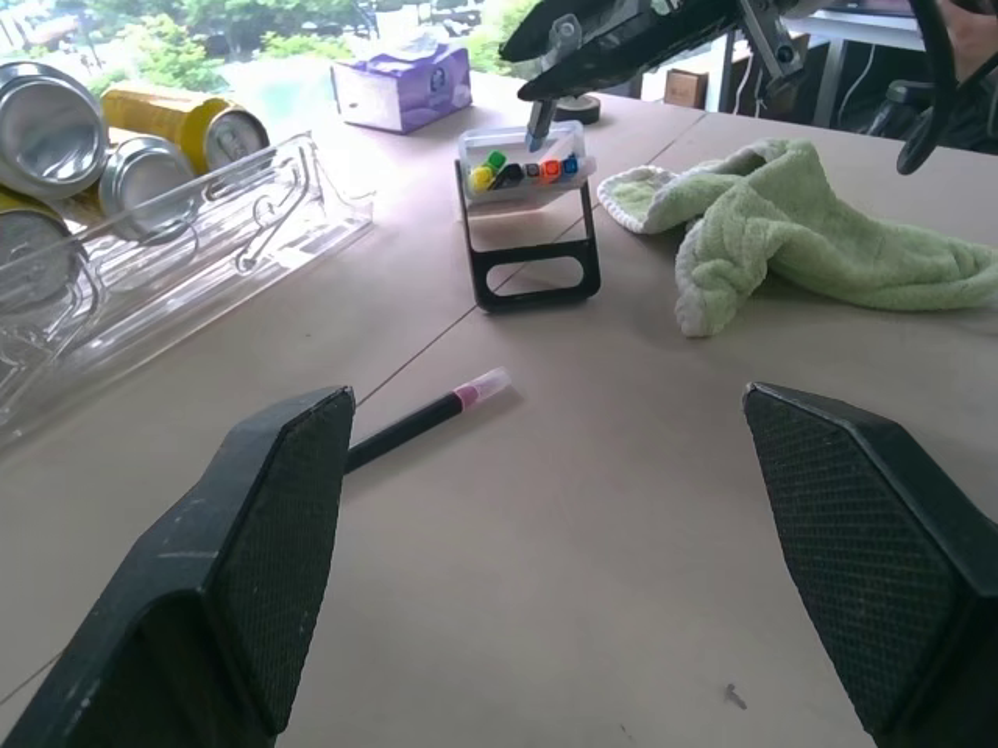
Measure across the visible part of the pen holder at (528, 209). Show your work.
True span ≈ 10.0 cm
Edges: (521, 128), (538, 305)
Span in pixels = √((538 − 521)² + (305 − 128)²) = 178 px
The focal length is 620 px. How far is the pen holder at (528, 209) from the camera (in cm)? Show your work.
Distance from the camera = focal length × true span ÷ span in pixels = 620 × 10.0 ÷ 178 = 34.8 cm
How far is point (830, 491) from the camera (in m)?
0.08
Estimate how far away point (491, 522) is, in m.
0.25
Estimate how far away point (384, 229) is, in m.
0.46
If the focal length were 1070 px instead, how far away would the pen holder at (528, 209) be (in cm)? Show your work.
Distance from the camera = focal length × true span ÷ span in pixels = 1070 × 10.0 ÷ 178 = 60.1 cm
